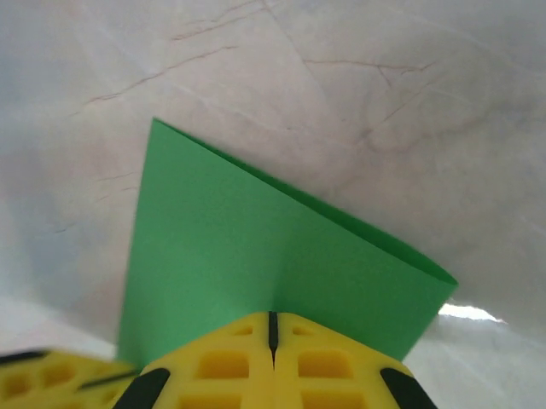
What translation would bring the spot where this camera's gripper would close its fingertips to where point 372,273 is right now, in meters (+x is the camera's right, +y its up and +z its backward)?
(0.026, 0.017, 0.004)

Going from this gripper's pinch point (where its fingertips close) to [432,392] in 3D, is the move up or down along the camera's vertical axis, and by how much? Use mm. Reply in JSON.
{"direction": "down", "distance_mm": 19}

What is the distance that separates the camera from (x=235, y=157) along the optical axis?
9.8 centimetres

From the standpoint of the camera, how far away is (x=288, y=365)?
6.5 cm

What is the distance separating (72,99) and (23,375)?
9.9 cm

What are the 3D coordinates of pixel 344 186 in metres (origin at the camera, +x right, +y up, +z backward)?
(0.020, 0.005, -0.087)

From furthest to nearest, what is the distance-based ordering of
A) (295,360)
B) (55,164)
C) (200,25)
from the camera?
1. (55,164)
2. (200,25)
3. (295,360)

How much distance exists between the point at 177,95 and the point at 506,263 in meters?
0.10

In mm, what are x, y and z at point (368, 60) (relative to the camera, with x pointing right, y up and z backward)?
(23, 33, -75)

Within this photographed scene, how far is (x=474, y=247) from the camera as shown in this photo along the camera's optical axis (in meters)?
0.08

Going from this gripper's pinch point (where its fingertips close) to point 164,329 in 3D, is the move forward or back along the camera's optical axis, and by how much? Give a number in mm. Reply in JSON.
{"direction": "forward", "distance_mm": 41}

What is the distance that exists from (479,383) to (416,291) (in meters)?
0.03

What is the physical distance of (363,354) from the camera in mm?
68

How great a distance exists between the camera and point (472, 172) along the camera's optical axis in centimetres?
7.4

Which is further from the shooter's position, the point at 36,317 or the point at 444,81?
the point at 36,317

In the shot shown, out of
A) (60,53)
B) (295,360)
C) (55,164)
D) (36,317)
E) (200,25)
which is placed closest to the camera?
(295,360)

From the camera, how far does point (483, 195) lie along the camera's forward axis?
74mm

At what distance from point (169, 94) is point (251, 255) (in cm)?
5.5

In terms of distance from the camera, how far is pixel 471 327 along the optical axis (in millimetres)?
85

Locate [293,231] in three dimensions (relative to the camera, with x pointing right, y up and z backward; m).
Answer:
(0.007, -0.007, -0.095)

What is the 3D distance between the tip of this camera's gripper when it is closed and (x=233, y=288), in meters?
0.02

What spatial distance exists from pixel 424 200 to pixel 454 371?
0.05m

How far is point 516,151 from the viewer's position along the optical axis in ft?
0.23

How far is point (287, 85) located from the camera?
0.279ft

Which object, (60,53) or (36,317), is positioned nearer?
(60,53)

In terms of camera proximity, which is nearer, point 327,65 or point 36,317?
point 327,65
